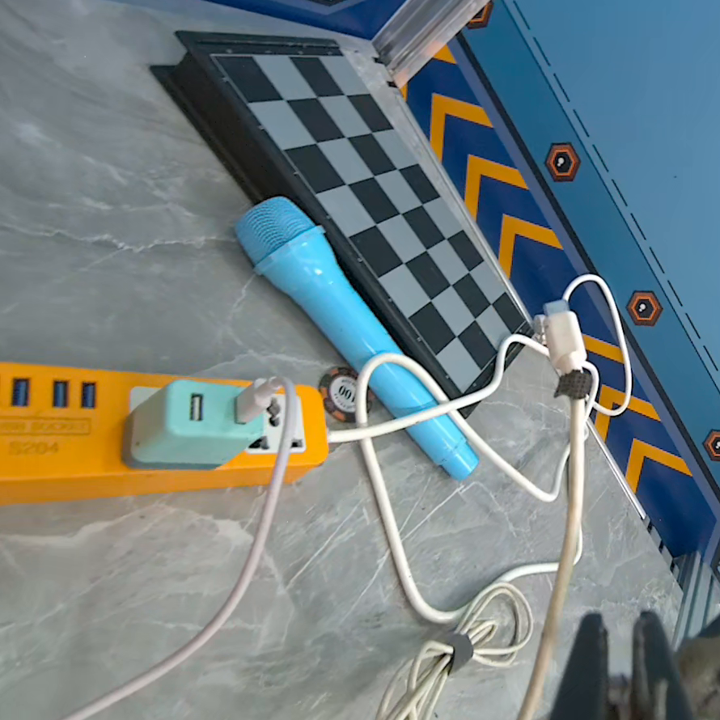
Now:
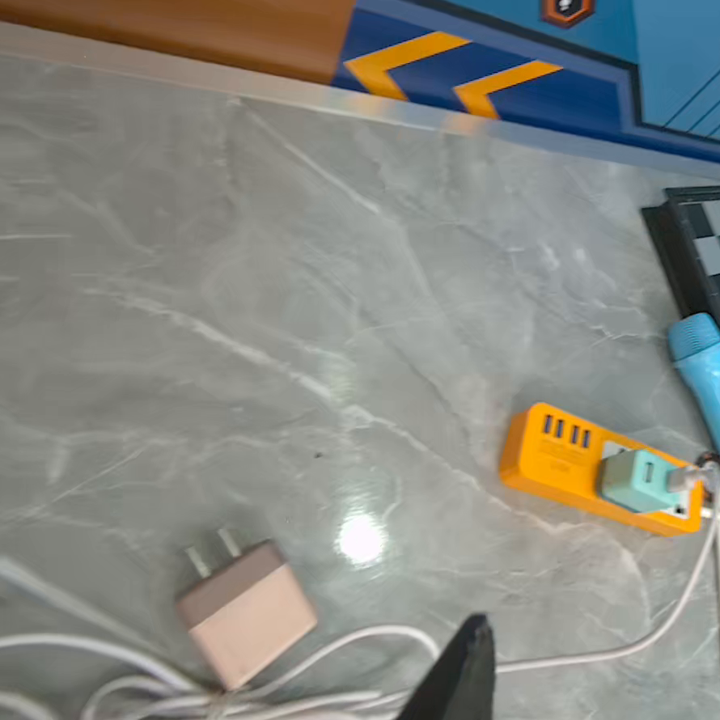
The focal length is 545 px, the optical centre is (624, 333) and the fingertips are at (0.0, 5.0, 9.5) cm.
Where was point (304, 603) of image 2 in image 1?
out of view
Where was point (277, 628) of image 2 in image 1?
out of view
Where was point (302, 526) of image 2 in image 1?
out of view
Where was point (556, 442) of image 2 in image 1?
[16, 414]
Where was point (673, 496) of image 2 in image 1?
[250, 426]
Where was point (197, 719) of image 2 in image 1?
out of view
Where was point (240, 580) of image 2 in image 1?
out of view
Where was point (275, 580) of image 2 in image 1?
out of view
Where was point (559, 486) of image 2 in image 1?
[43, 476]
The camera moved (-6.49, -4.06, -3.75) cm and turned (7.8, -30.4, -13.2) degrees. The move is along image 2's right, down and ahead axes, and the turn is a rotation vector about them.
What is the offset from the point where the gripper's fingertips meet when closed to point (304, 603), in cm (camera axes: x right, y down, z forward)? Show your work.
Match in image 1: out of view, so can't triangulate
Depth ~ 25.7 cm
Right of the camera ~ -15.1 cm
Down from the camera ~ 12.0 cm
Offset = (right, down, depth) - fingertips = (-15.1, 12.0, 25.7) - (0.0, 5.0, 9.5) = (-15.1, 7.0, 16.2) cm
Would the fingertips close on that exact spot? no
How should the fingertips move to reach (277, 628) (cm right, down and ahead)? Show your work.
Match in image 1: out of view, so can't triangulate
Depth ~ 24.8 cm
Right of the camera ~ -15.8 cm
Down from the camera ~ 12.6 cm
Offset = (right, down, depth) - fingertips = (-15.8, 12.6, 24.8) - (0.0, 5.0, 9.5) = (-15.8, 7.6, 15.3) cm
Would the fingertips close on that exact spot? no
